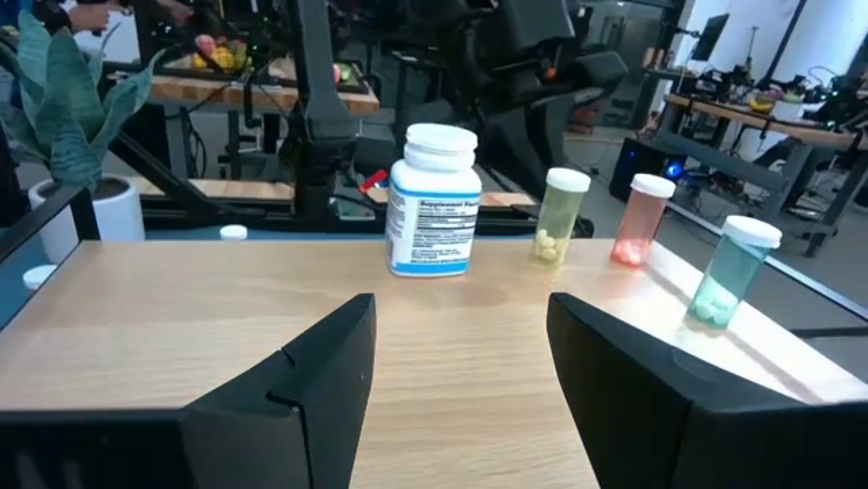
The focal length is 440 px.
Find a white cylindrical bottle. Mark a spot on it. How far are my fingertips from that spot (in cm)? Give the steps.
Where the fingertips would meet: pixel (475, 317), depth ≈ 10.9 cm
White cylindrical bottle: pixel (436, 184), depth ≈ 23.7 cm
Forward = object depth − fingertip depth = 23.7 − 10.9 = 12.8 cm
Right of the fingertips ≈ -0.9 cm
Down from the fingertips ≈ -4.9 cm
Total distance = √(forward² + right² + down²) = √(12.8² + (-0.9)² + (-4.9)²) = 13.7 cm
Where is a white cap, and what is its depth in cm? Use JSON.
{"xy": [752, 231], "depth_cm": 23.7}
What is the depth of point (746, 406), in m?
0.057
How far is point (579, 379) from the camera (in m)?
0.089
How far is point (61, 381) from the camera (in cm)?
16.6
